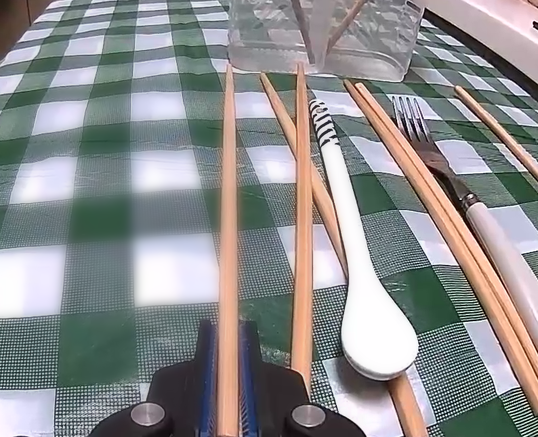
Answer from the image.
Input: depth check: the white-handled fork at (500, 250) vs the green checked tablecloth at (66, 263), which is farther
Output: white-handled fork
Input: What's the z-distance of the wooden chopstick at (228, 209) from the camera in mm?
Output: 172
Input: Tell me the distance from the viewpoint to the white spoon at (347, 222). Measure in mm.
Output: 165
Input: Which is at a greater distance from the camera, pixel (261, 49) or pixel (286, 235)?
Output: pixel (261, 49)
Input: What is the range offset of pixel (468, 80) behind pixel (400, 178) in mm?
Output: 137
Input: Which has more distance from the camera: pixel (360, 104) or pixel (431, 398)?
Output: pixel (360, 104)
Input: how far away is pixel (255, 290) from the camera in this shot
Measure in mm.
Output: 147
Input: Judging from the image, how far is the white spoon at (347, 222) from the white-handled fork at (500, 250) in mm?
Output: 74
